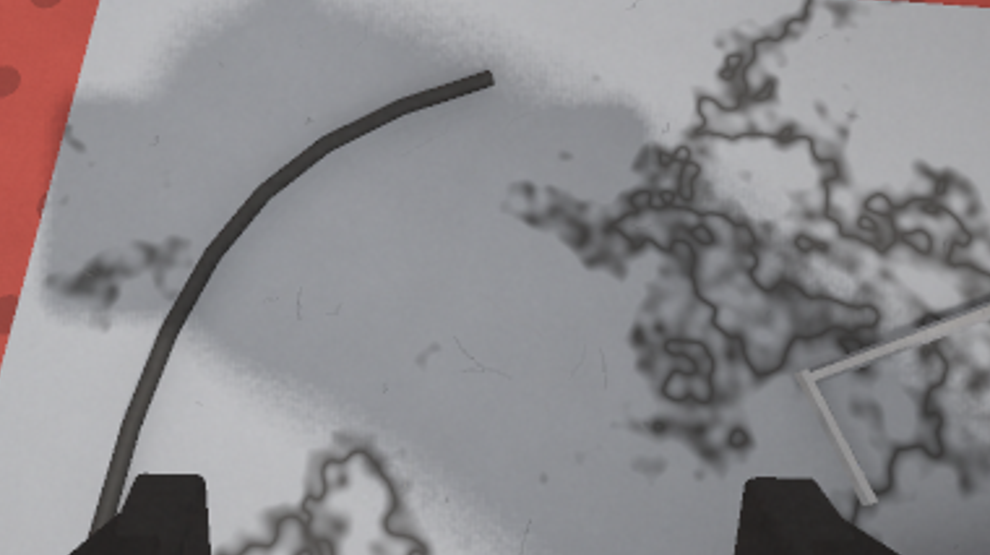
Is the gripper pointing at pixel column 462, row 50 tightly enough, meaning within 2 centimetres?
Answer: no
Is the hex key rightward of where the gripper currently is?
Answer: yes
